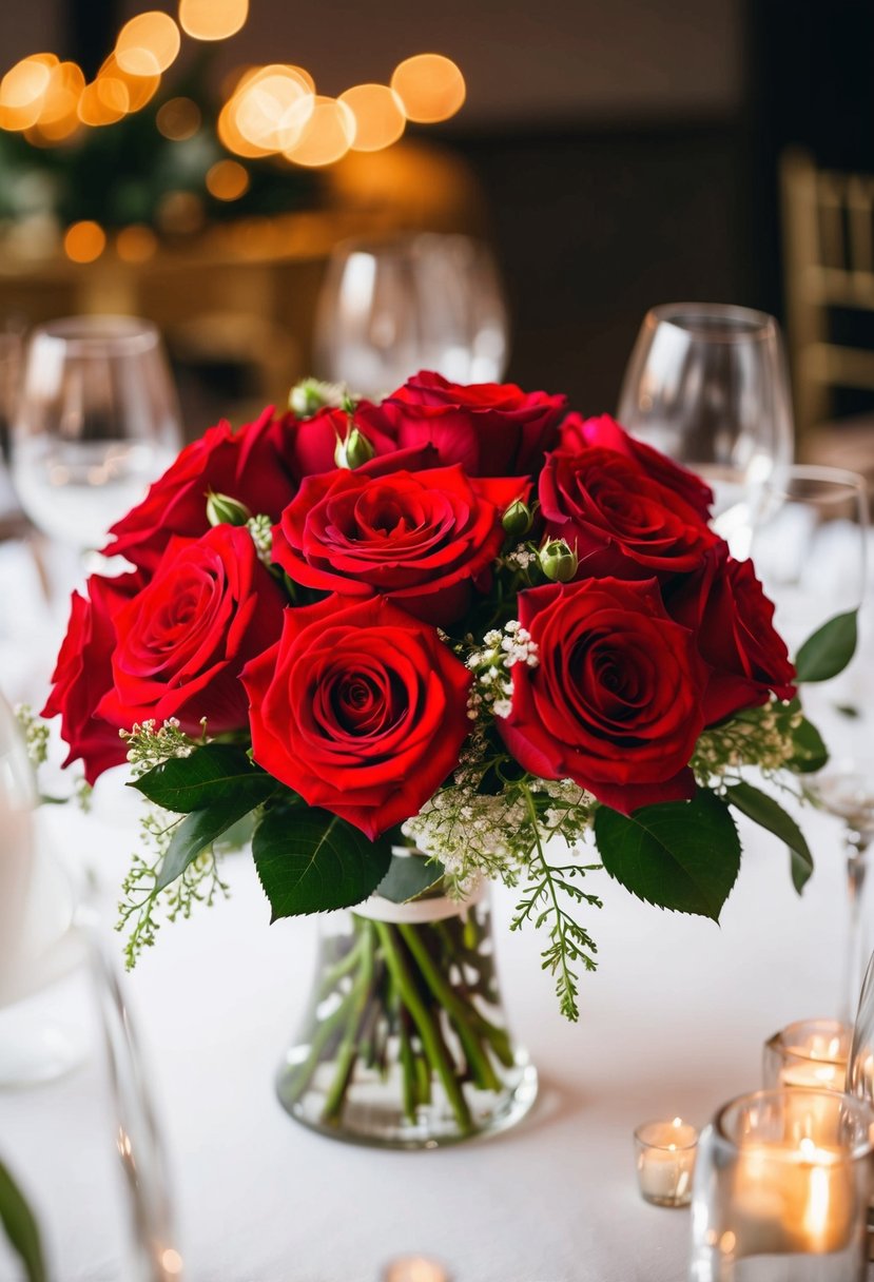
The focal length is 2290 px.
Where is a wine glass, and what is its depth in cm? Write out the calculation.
Pixel: (713, 397)
Opposite edges: (677, 303), (743, 526)
Size in the image = √((743 - 677)² + (526 - 303)²) = 233 px
True size ≈ 11.7 cm
Distance = focal length · true size / size in the image = 2290 · 11.7 / 233 = 115.0 cm
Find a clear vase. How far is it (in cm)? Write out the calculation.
Pixel: (408, 1031)
Opposite edges: (394, 1146), (421, 902)
Size in the image = √((421 - 394)² + (1146 - 902)²) = 245 px
True size ≈ 9.2 cm
Distance = focal length · true size / size in the image = 2290 · 9.2 / 245 = 86.0 cm
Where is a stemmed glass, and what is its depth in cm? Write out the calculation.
Pixel: (803, 603)
Opposite edges: (800, 464), (850, 1014)
Size in the image = √((850 - 800)² + (1014 - 464)²) = 552 px
True size ≈ 23.8 cm
Distance = focal length · true size / size in the image = 2290 · 23.8 / 552 = 98.7 cm
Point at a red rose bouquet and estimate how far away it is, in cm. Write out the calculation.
Pixel: (435, 681)
Opposite edges: (71, 623), (814, 732)
Size in the image = √((814 - 71)² + (732 - 623)²) = 751 px
True size ≈ 25.9 cm
Distance = focal length · true size / size in the image = 2290 · 25.9 / 751 = 79.0 cm
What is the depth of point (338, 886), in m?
0.780
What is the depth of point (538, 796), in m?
0.798
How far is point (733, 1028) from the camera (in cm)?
92.9
